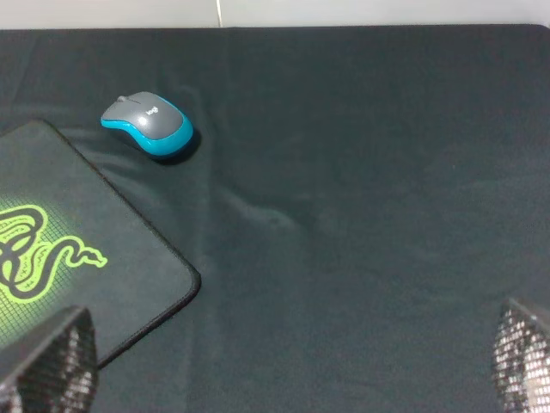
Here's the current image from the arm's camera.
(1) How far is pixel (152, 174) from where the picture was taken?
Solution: It's roughly 47.8 centimeters from the lens.
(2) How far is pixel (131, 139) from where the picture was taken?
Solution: It's roughly 48.6 centimeters from the lens.
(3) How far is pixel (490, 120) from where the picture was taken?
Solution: It's roughly 51.0 centimeters from the lens.
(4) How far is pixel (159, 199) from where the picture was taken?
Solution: It's roughly 45.9 centimeters from the lens.
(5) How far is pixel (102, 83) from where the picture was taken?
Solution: It's roughly 56.9 centimeters from the lens.
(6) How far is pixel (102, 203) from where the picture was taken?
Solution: It's roughly 45.5 centimeters from the lens.
